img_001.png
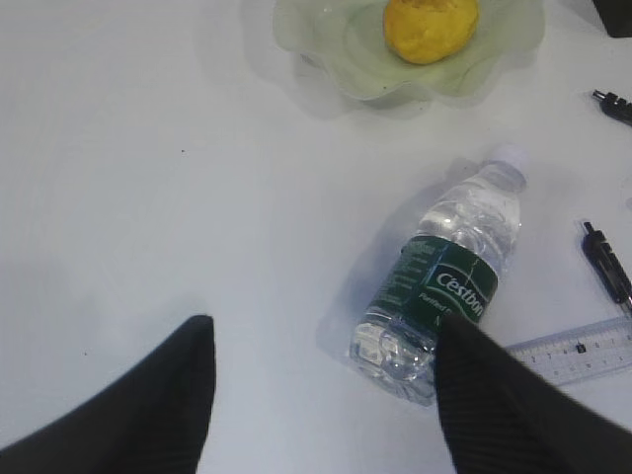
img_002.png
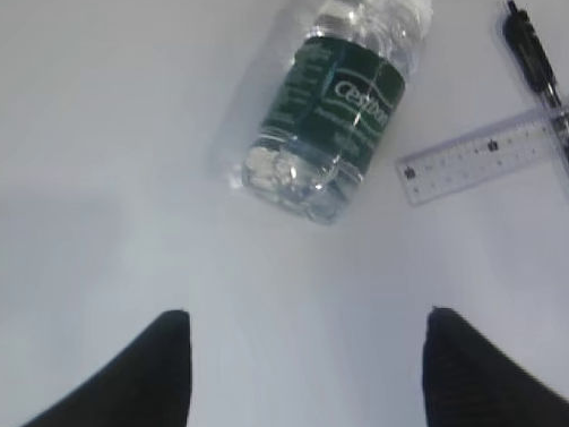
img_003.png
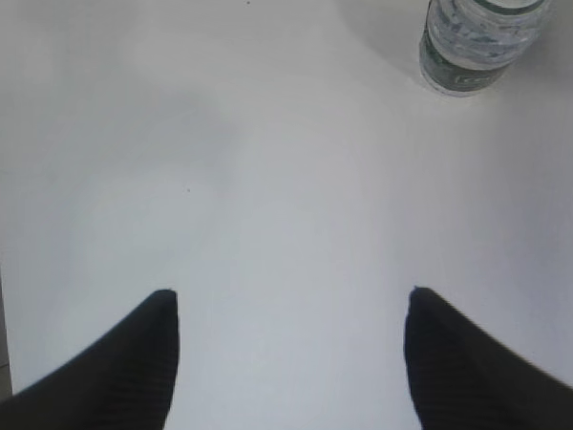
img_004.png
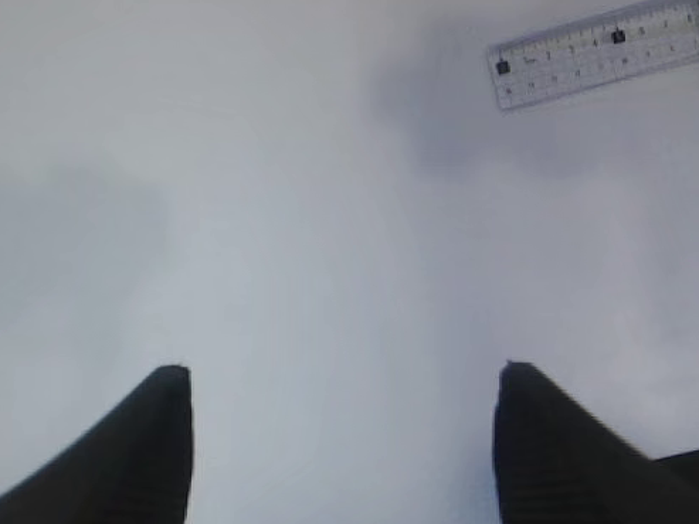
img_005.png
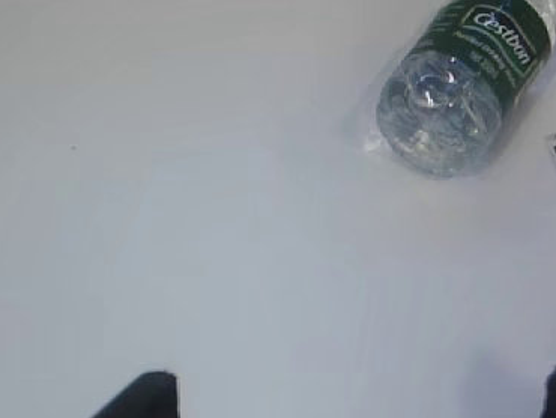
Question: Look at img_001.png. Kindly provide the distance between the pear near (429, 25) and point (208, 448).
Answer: 33.1 centimeters

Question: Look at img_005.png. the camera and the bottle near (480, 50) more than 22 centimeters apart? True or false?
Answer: true

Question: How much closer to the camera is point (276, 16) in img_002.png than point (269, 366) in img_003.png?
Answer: 5.7 centimeters

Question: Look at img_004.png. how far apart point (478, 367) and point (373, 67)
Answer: 14.1 centimeters

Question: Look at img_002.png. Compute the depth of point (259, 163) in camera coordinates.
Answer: 27.5 centimeters

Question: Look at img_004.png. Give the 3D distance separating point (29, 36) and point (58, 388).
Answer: 15.8 centimeters

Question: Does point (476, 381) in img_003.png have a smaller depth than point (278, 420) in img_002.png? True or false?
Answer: true

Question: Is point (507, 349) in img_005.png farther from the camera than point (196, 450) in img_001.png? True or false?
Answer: true

